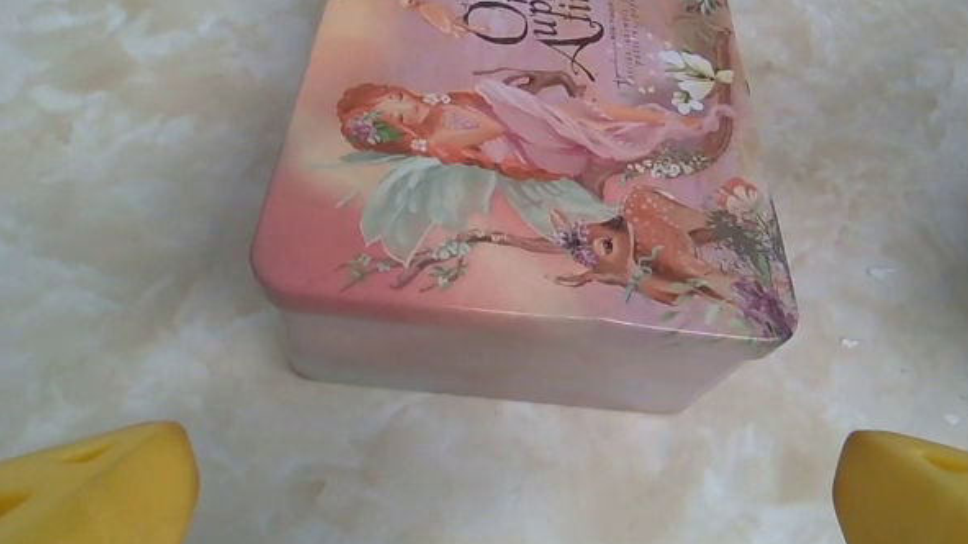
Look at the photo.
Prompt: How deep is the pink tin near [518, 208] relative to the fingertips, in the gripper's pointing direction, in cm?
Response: ~12.9 centimeters

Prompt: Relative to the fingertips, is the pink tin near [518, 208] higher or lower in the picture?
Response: higher

